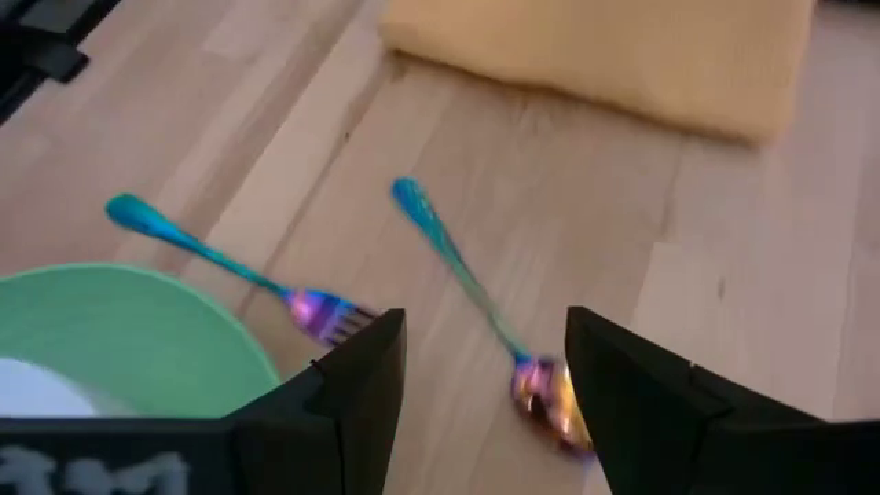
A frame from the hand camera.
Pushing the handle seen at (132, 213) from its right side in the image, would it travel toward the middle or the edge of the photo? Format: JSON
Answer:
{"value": "the edge"}
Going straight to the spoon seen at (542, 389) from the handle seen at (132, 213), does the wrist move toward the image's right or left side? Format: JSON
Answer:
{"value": "right"}
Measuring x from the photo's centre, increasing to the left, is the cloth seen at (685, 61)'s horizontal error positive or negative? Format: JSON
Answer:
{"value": "negative"}
